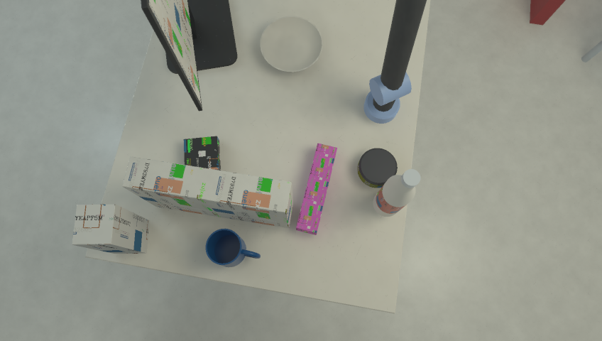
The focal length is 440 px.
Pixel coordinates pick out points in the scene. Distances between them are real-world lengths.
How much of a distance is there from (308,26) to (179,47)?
42.0 centimetres

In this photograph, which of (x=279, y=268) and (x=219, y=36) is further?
(x=219, y=36)

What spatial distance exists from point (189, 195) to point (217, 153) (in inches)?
8.45

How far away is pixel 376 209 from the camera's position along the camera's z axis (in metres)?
0.97

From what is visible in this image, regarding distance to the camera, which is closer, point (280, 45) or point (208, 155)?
point (208, 155)

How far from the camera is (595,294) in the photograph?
152.1 centimetres

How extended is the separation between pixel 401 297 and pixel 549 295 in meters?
0.51

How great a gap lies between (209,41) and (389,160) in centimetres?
52.1

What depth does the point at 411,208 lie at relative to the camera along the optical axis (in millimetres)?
1598

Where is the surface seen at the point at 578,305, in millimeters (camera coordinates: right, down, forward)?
(949, 462, 1511)

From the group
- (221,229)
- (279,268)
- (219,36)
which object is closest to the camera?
(221,229)

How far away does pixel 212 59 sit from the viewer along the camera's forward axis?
1.07m

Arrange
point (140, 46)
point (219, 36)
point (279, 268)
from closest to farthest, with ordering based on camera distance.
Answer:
1. point (279, 268)
2. point (219, 36)
3. point (140, 46)

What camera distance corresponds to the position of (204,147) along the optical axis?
98.8cm

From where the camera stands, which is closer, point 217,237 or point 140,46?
point 217,237

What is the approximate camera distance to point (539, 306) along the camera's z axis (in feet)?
4.95

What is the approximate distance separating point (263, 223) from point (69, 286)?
0.96 meters

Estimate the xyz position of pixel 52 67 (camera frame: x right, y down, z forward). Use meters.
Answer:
(-0.980, -0.404, 1.742)

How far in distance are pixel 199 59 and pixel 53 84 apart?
38.46 inches

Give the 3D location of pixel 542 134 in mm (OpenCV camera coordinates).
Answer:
(912, -136, 1675)

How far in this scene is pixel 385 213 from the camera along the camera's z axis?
94.3 centimetres

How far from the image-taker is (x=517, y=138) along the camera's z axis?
1.67 metres

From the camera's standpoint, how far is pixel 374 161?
0.97 metres
